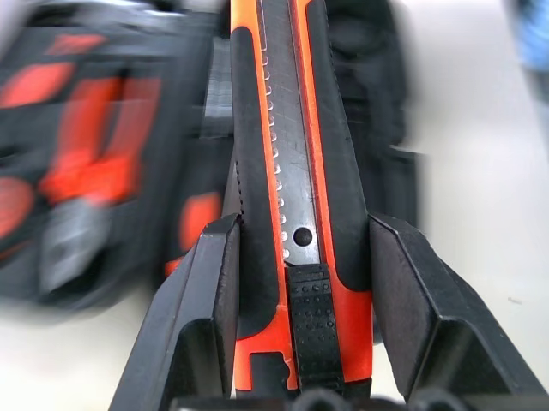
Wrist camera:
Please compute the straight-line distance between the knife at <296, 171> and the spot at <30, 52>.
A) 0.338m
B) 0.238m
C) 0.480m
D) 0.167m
B) 0.238m
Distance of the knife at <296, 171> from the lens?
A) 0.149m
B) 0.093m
B) 0.093m
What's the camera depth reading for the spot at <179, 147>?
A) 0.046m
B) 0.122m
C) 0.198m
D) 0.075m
C) 0.198m
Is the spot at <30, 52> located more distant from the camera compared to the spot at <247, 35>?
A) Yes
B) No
A) Yes
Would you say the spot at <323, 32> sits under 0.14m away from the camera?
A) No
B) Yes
B) Yes
